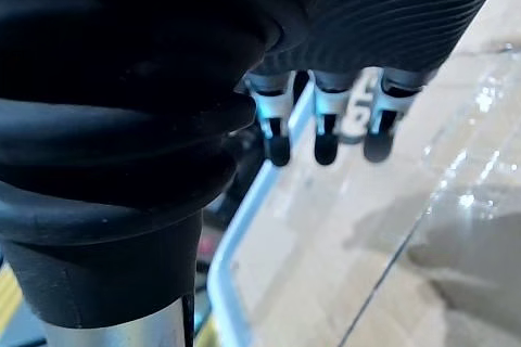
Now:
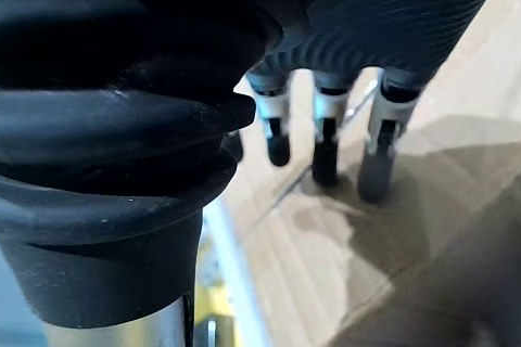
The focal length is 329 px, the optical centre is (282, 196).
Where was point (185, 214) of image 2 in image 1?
on the gripper
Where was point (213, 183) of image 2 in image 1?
on the gripper
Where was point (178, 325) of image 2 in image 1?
on the gripper
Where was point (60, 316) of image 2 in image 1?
on the gripper
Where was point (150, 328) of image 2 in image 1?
on the gripper
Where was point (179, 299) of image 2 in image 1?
on the gripper
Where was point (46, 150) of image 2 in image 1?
on the gripper
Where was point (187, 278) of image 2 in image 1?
on the gripper
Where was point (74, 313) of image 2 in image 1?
on the gripper
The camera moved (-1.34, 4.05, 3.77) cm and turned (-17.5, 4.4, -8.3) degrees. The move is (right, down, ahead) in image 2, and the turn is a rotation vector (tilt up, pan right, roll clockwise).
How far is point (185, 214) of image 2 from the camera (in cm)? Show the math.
Same point in image 1: it moves with the camera, so can't triangulate
Depth by eye: about 5.7 cm
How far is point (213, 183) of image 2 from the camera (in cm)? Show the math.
Same point in image 1: it moves with the camera, so can't triangulate
Depth by eye: about 6.1 cm
